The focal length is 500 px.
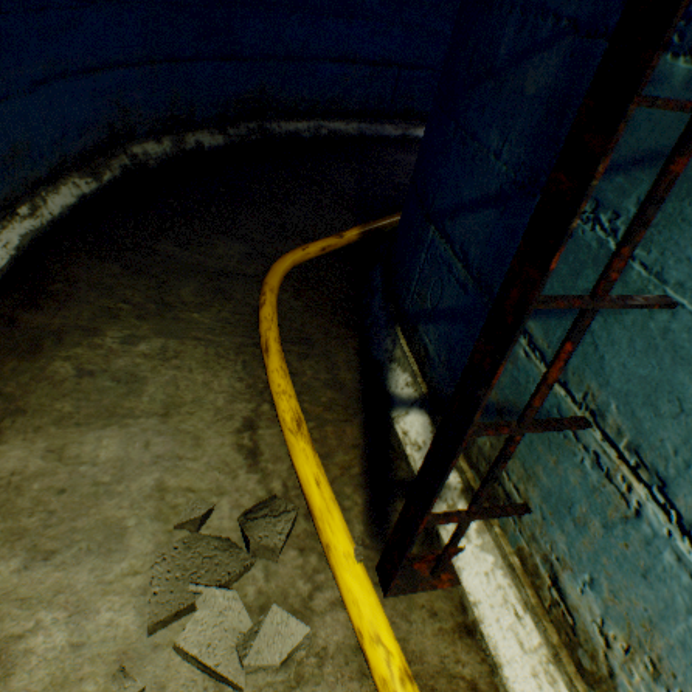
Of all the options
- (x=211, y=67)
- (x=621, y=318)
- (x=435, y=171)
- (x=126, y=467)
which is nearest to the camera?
(x=621, y=318)

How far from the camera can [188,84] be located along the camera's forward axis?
3.11 metres

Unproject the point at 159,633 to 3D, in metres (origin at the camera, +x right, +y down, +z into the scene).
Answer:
(-0.43, 0.64, 1.16)

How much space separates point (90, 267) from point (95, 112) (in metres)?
1.05

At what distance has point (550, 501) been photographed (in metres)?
1.19

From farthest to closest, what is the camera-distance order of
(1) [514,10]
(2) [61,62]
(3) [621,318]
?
(2) [61,62]
(1) [514,10]
(3) [621,318]

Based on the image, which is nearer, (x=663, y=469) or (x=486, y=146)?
(x=663, y=469)

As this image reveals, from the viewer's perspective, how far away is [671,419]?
0.90 metres

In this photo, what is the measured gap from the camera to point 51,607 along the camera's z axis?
1149 millimetres

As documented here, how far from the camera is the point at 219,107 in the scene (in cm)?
343

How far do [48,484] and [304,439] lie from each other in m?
0.73

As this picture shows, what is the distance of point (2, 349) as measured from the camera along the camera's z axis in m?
1.67

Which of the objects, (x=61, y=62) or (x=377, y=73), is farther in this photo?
(x=377, y=73)

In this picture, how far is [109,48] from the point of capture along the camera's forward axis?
2461mm

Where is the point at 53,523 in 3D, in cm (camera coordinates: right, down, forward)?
(-76, 45, 128)

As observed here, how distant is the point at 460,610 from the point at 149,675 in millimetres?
750

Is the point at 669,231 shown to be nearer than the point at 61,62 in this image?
Yes

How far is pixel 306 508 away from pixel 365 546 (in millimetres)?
192

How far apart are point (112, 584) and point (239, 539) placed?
32 centimetres

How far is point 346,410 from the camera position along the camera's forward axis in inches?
70.7

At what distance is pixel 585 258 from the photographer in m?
1.04

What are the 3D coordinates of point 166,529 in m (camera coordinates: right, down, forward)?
(-0.48, 0.48, 1.34)

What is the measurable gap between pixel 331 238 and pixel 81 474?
5.51 ft
